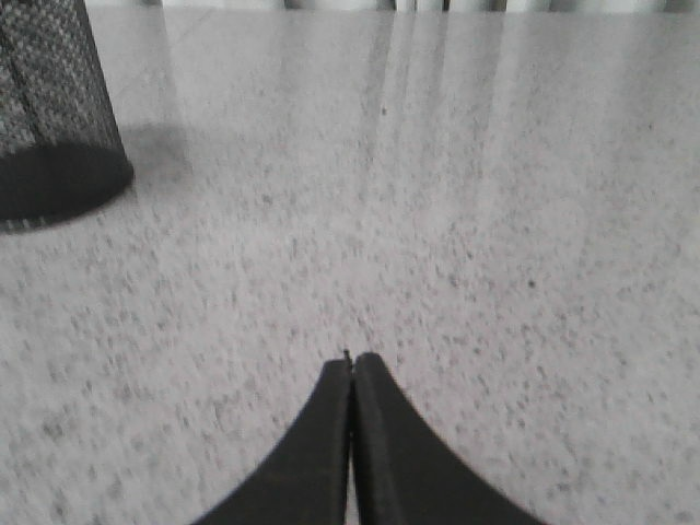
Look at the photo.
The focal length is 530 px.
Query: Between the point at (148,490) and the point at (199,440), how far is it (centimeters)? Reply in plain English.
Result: The point at (199,440) and the point at (148,490) are 1.8 cm apart.
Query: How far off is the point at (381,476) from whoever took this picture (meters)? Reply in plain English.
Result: The point at (381,476) sits 0.071 m from the camera.
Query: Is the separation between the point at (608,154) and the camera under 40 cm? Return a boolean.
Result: true
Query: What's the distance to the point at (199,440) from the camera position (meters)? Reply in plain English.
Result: The point at (199,440) sits 0.155 m from the camera.
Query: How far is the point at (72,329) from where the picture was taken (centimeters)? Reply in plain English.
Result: The camera is separated from the point at (72,329) by 19.1 cm.
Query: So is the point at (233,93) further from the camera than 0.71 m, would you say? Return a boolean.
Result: false
